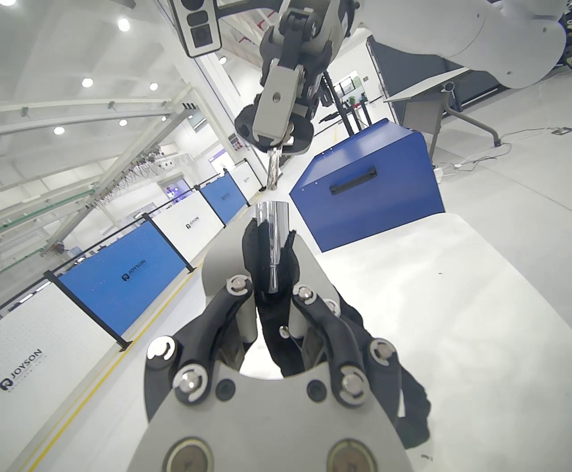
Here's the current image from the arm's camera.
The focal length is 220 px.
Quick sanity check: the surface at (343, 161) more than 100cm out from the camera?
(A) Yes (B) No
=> B
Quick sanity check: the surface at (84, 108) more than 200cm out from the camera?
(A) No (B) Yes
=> B
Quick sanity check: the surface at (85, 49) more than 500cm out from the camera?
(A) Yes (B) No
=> B
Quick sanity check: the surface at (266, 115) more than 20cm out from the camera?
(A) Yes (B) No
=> B
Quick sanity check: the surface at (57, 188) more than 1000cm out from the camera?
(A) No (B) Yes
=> A
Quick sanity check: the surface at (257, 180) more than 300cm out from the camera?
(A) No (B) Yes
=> B
